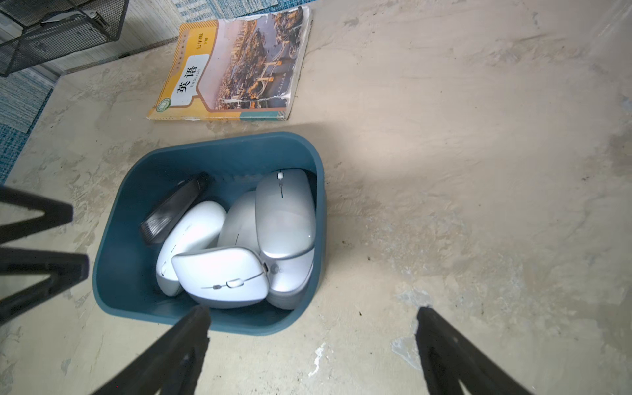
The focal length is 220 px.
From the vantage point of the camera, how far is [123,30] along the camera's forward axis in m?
0.475

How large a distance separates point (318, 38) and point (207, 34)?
0.210m

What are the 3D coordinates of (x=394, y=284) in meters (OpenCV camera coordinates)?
(0.077, 0.078, 0.208)

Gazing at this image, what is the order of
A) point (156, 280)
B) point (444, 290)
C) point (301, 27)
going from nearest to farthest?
point (444, 290)
point (156, 280)
point (301, 27)

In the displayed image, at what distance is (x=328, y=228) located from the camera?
9.56 inches

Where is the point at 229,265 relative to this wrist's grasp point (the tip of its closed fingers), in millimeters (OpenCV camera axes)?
(-72, 5, 95)

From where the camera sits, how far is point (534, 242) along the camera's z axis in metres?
0.188

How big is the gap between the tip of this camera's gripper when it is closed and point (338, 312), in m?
0.133

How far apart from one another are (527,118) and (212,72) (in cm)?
42.2

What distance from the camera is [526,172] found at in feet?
0.677

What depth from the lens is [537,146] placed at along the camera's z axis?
0.690 feet

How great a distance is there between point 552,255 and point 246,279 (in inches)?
10.06

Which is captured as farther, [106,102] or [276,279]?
[106,102]

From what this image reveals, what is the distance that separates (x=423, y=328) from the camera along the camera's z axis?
0.294ft

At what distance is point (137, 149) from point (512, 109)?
0.529 metres

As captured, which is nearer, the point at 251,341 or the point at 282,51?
the point at 251,341

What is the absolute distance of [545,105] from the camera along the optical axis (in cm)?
22.0

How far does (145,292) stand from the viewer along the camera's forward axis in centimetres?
26.6

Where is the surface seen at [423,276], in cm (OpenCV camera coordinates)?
(10.2, 6.9, 20.4)

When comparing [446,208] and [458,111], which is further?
[458,111]

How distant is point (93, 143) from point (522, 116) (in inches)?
26.13

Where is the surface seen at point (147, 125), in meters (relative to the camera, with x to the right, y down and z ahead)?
(-0.292, -0.115, 0.394)

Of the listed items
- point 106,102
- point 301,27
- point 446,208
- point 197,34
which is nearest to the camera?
point 446,208

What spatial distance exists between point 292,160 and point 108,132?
0.417 metres

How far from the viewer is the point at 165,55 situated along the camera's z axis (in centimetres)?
45.0

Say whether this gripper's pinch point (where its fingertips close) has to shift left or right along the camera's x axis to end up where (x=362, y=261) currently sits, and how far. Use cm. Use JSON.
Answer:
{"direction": "right", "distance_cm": 4.9}

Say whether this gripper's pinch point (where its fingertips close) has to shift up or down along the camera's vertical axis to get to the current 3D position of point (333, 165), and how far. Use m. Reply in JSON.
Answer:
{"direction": "up", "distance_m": 0.085}
